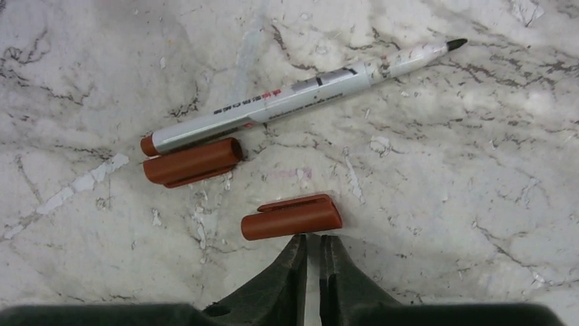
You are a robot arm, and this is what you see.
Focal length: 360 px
What is the real-world size of the red-brown cap at its longest?
Answer: Estimated 0.042 metres.
Could you estimate how far the red-brown cap is from the camera?
Answer: 0.146 metres or so.
